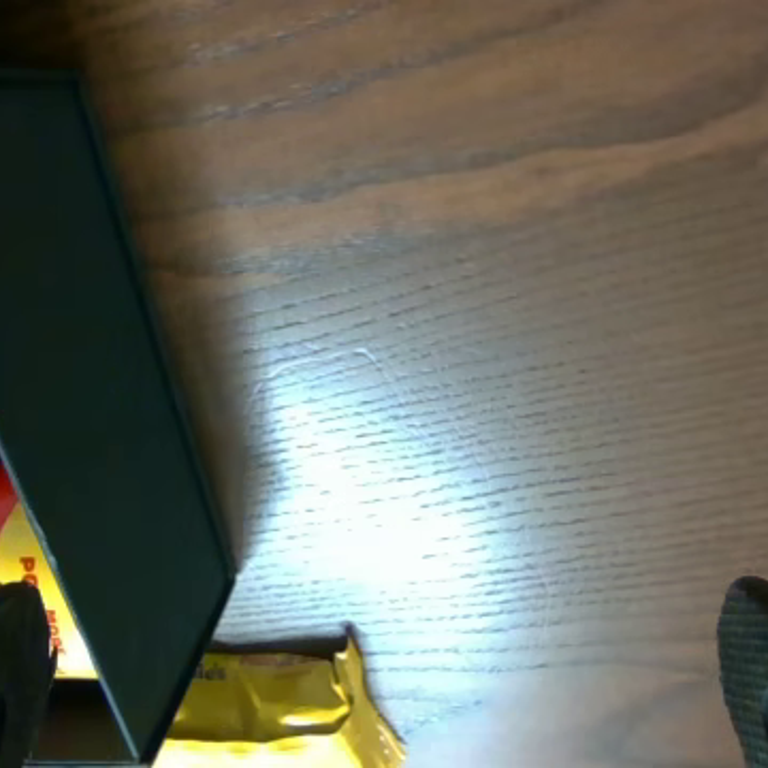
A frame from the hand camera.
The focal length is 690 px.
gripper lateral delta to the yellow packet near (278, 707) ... left 3.6 cm
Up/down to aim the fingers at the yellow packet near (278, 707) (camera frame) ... down
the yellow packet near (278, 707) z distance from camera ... 25.5 cm
